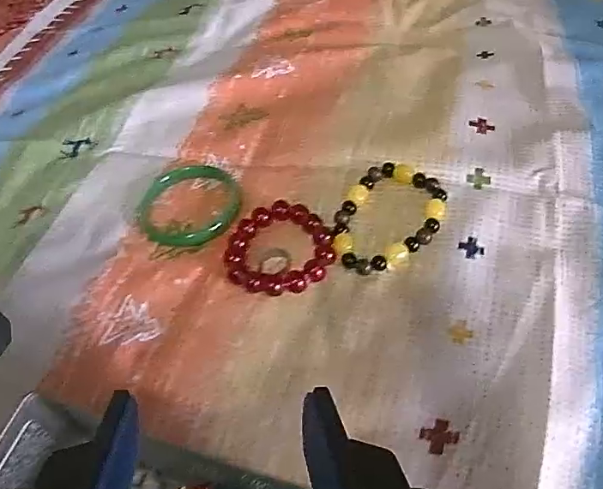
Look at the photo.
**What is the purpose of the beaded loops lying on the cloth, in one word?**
Adornment

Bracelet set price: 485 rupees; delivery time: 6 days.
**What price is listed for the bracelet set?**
485 rupees

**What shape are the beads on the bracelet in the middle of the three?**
Round

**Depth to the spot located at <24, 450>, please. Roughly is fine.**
200 mm

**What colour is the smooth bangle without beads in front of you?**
Green

